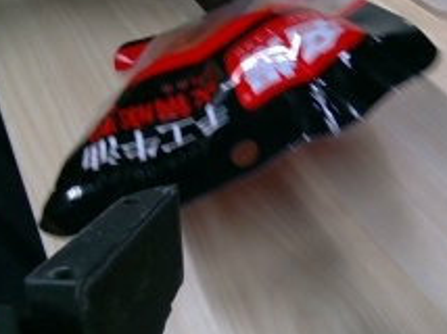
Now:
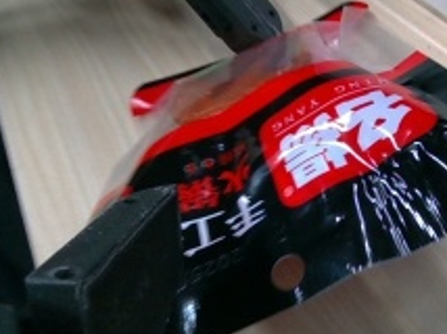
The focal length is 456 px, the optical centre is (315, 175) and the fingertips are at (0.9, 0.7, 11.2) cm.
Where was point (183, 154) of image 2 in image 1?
[160, 80]
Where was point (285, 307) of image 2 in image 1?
[239, 174]
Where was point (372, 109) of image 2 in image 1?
[316, 32]
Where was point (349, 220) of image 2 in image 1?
[293, 112]
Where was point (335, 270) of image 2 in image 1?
[281, 148]
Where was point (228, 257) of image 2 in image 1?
[198, 150]
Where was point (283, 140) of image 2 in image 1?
[243, 62]
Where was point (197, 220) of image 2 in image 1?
[172, 126]
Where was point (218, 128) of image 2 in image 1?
[189, 59]
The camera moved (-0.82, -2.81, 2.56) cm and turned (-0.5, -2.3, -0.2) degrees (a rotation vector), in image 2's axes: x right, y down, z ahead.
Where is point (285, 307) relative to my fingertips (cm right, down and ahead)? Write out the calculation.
Same point in image 1: (239, 174)
Lens distortion: small
Without the rotation = (239, 174) rotated by (0.5, 2.3, 0.2) degrees = (258, 170)
Shift in y = 170 - 307 = -137 px
Pixels from centre = 170 - 175 = -5 px
Depth = (focal length × move down - pixels from centre × move ahead) / shift = (456 × (-2.81) - (-5) × 2.56) / (-137) = (-1281.36 - (-12.8)) / (-137) = -1268.56 / (-137) = 9.3 cm
Right of the camera = (x - centre x) × depth / focal length = (285 - 315) × 9.3 / 456 = -0.6 cm
Down from the camera = (y - centre y) × depth / focal length = (307 - 175) × 9.3 / 456 = 2.7 cm
Offset = (right, down, depth) - fingertips = (-0.6, 2.7, 9.3) - (0.9, 0.7, 11.2) = (-1.5, 2.0, -1.9) cm
Between the fingers? maybe
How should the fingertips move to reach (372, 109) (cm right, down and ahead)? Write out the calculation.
Same point in image 1: (316, 32)
Lens distortion: small
Without the rotation = (316, 32) rotated by (0.5, 2.3, 0.2) degrees = (335, 28)
Shift in y = 28 - 109 = -81 px
Pixels from centre = 28 - 175 = -147 px
Depth = (focal length × move down - pixels from centre × move ahead) / shift = (456 × (-2.81) - (-147) × 2.56) / (-81) = (-1281.36 - (-376.32)) / (-81) = -905.04 / (-81) = 11.2 cm
Right of the camera = (x - centre x) × depth / focal length = (372 - 315) × 11.2 / 456 = 1.4 cm
Down from the camera = (y - centre y) × depth / focal length = (109 - 175) × 11.2 / 456 = -1.6 cm
Offset = (right, down, depth) - fingertips = (1.4, -1.6, 11.2) - (0.9, 0.7, 11.2) = (0.5, -2.3, 0.0) cm
Between the fingers? no
